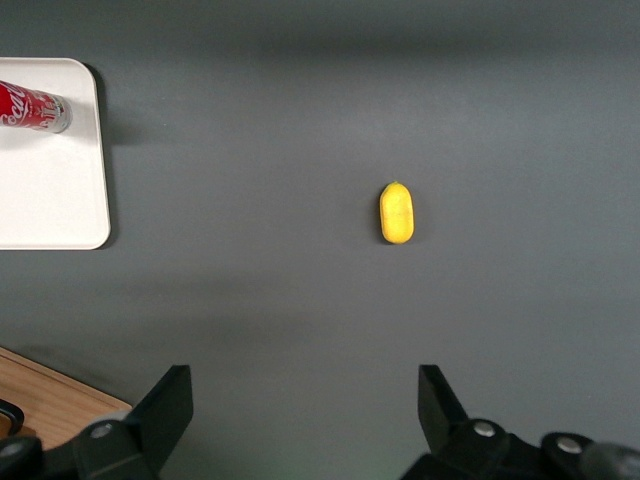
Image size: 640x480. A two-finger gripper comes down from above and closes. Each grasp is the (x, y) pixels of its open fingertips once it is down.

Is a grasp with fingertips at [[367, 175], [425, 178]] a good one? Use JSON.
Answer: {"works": false, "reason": "slips"}

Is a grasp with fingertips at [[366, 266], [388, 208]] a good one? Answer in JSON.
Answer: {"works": false, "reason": "finger_hits_object"}

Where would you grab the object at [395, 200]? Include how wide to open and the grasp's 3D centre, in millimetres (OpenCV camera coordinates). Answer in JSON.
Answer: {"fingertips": [[371, 215], [415, 210]], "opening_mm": 63, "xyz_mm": [99, -40, 557]}

